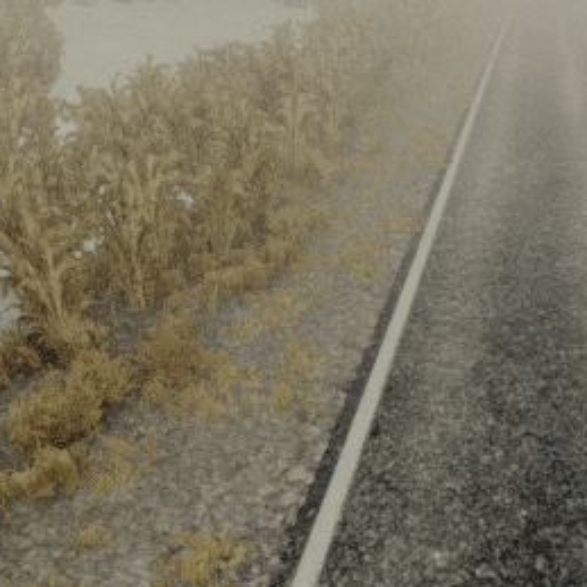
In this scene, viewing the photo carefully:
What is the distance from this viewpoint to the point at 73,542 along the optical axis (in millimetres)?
6041

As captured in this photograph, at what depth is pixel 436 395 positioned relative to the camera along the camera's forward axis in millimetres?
7219

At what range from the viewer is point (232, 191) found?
9.63 m

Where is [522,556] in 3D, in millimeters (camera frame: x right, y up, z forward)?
(1757, -1999, 5397)

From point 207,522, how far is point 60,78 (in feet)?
56.6

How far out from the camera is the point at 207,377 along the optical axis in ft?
25.8

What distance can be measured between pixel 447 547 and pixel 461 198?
24.9 feet

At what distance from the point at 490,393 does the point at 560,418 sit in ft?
2.47

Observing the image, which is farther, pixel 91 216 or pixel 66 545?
pixel 91 216

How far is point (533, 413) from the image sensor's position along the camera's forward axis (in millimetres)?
6866

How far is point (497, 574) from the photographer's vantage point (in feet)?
17.3

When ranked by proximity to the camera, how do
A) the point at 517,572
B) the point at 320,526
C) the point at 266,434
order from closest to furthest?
the point at 517,572 < the point at 320,526 < the point at 266,434

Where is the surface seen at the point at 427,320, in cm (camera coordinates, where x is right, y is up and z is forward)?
(162, -31, 851)

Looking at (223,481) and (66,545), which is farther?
(223,481)

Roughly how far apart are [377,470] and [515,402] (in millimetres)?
1683

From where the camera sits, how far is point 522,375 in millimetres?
7436

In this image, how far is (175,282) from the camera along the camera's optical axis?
9.37 m

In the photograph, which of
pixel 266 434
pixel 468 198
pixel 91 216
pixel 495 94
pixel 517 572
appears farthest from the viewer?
pixel 495 94

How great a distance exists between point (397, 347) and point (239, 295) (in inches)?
90.4

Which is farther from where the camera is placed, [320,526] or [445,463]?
[445,463]

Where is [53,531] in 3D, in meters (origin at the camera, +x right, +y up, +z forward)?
(-1.74, -1.79, 6.15)

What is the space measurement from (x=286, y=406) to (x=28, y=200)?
4.12 m

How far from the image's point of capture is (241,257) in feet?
32.8
